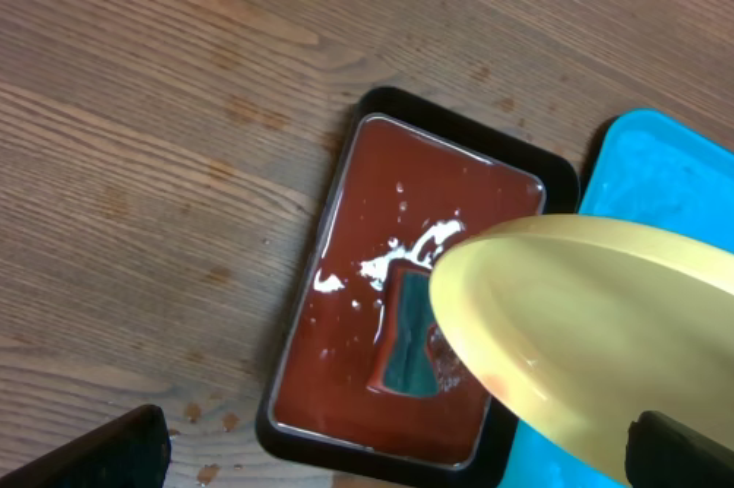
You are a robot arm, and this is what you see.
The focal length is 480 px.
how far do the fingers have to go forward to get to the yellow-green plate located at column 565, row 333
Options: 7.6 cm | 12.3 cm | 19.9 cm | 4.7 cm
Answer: 12.3 cm
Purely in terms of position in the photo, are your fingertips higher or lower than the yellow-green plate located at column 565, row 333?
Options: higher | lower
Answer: lower
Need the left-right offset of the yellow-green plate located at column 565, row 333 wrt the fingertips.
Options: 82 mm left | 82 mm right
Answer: 82 mm right
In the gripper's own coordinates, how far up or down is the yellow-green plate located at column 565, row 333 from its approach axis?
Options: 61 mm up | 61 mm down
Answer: 61 mm down
